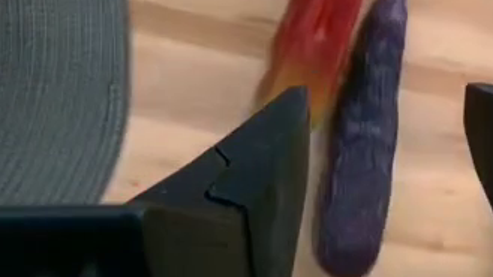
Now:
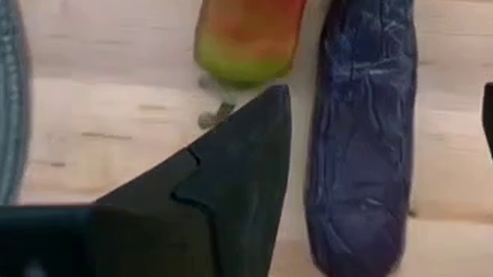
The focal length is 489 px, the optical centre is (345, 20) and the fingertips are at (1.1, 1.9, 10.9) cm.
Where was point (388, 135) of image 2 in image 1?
[378, 172]
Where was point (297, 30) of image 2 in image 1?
[328, 101]
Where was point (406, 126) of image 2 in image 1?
[389, 170]
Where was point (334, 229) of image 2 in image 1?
[338, 233]
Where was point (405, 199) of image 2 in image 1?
[383, 221]
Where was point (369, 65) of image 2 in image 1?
[372, 123]
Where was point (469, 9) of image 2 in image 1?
[429, 100]
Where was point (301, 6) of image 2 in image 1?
[332, 86]
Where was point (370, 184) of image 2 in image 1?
[365, 204]
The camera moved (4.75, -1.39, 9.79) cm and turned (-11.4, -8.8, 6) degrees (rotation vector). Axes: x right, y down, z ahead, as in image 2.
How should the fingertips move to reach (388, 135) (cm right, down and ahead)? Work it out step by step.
In image 1: (378, 172)
Lens distortion: small
With the camera's turn undone = (378, 172) rotated by (11.4, 8.8, -6) degrees = (463, 65)
Shift in x = 463 - 388 = 75 px
Pixels from centre = 463 - 345 = 118 px
Depth = (focal length * move right - pixels from centre * move ahead) / shift = (489 * 4.75 - 118 * 9.79) / 75 = (2322.75 - 1155.22) / 75 = 1167.53 / 75 = 15.6 cm
Right of the camera = (x - centre x) * depth / focal length = (388 - 345) * 15.6 / 489 = 1.4 cm
Down from the camera = (y - centre y) * depth / focal length = (135 - 20) * 15.6 / 489 = 3.7 cm
From the fingertips = (right, down, depth) - fingertips = (1.4, 3.7, 15.6) - (1.1, 1.9, 10.9) = (0.3, 1.8, 4.7) cm
Between the fingers? no
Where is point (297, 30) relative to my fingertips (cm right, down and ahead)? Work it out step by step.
In image 1: (328, 101)
Lens distortion: small
With the camera's turn undone = (328, 101) rotated by (11.4, 8.8, -6) degrees = (407, 1)
Shift in x = 407 - 297 = 110 px
Pixels from centre = 407 - 345 = 62 px
Depth = (focal length * move right - pixels from centre * move ahead) / shift = (489 * 4.75 - 62 * 9.79) / 110 = (2322.75 - 606.98) / 110 = 1715.77 / 110 = 15.6 cm
Right of the camera = (x - centre x) * depth / focal length = (297 - 345) * 15.6 / 489 = -1.5 cm
Down from the camera = (y - centre y) * depth / focal length = (30 - 20) * 15.6 / 489 = 0.3 cm
From the fingertips = (right, down, depth) - fingertips = (-1.5, 0.3, 15.6) - (1.1, 1.9, 10.9) = (-2.6, -1.6, 4.7) cm
Between the fingers? no
